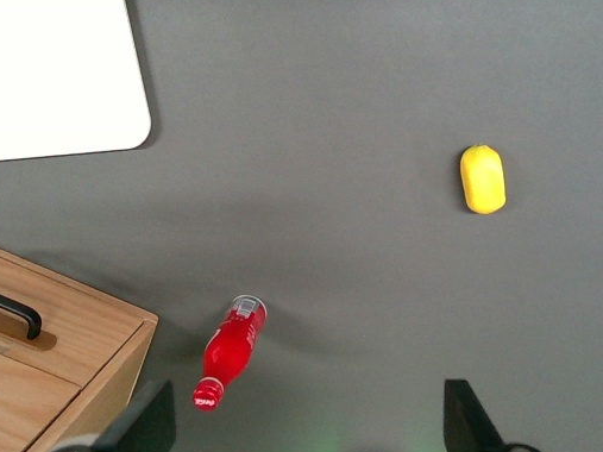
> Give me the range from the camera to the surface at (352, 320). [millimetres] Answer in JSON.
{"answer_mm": 632}
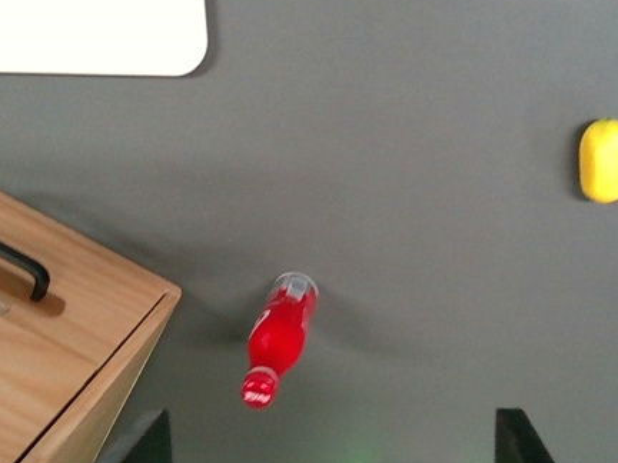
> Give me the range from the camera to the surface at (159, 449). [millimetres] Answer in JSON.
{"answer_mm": 140}
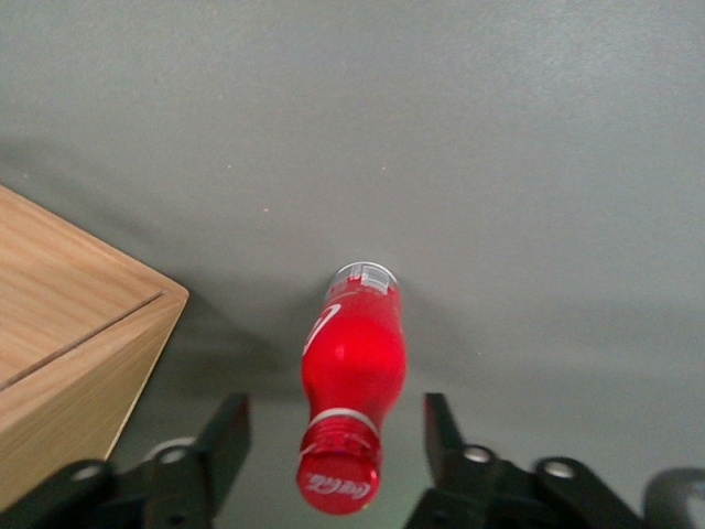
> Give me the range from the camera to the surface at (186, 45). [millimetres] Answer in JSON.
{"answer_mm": 274}
